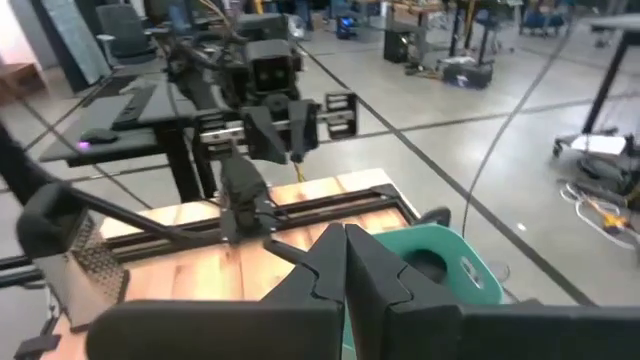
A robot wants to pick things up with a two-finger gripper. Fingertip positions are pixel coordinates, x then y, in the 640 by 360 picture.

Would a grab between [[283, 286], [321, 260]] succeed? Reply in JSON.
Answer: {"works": false, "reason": "misses"}

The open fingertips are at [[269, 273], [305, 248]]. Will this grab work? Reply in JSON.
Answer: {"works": true}

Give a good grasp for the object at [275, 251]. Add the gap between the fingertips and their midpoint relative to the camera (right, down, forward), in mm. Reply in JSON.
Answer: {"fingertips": [[258, 258], [306, 260]], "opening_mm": 78, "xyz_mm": [-55, 124, 518]}

